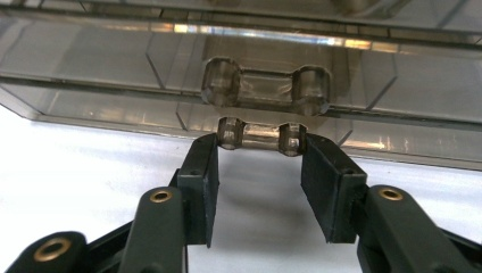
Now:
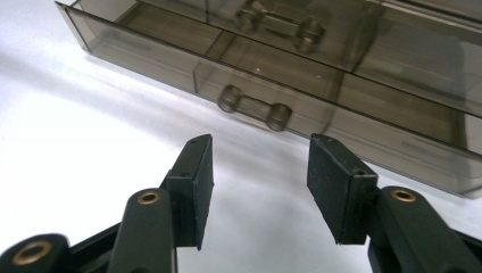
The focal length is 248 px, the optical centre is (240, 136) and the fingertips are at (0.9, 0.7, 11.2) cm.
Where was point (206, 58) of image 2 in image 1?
[185, 98]
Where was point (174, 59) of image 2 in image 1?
[147, 106]
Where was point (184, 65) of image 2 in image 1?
[163, 110]
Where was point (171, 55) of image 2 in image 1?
[141, 103]
